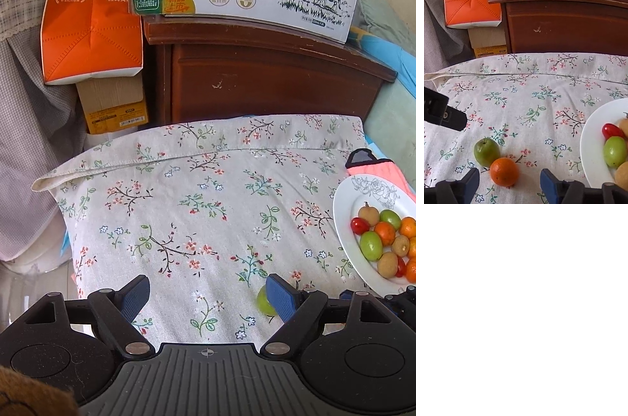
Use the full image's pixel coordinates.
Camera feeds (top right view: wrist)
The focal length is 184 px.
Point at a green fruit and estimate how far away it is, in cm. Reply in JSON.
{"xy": [486, 152], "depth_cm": 18.8}
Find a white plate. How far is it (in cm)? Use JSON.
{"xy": [593, 136], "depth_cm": 20.0}
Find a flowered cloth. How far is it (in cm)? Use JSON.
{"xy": [536, 101], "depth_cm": 27.7}
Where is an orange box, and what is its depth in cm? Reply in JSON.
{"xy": [472, 1], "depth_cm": 39.5}
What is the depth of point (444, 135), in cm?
25.4
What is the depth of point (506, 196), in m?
0.176
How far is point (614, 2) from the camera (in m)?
0.239
